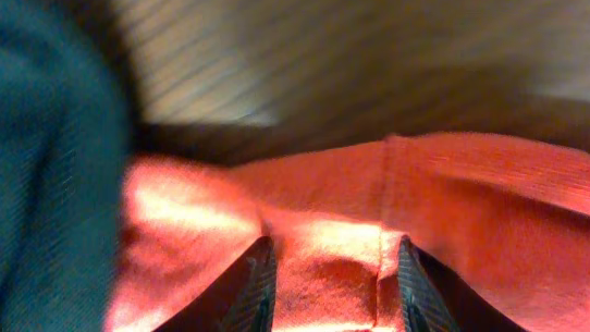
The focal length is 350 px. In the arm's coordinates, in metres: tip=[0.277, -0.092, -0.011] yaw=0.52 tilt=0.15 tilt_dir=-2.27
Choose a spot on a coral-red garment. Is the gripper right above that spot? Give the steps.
Coral-red garment: pixel (536, 216)
Where the gripper would land: (341, 244)
Offset right in the picture ~ 0.049 m
Offset up in the picture ~ 0.016 m
Picture right, in the arm's axes = (cos(yaw), sin(yaw)) = (cos(0.52), sin(0.52)) = (0.868, 0.497)
Picture up, in the arm's axes = (-sin(yaw), cos(yaw)) = (-0.497, 0.868)
Move = offset right * picture right + offset up * picture up = 0.049 * (0.868, 0.497) + 0.016 * (-0.497, 0.868) = (0.035, 0.038) m
New position = tip + move = (0.277, -0.092) + (0.035, 0.038) = (0.312, -0.054) m
Length of the move = sqrt(0.035**2 + 0.038**2) = 0.052 m
Lined up (within 0.02 m)? 0.052 >= 0.02, so no
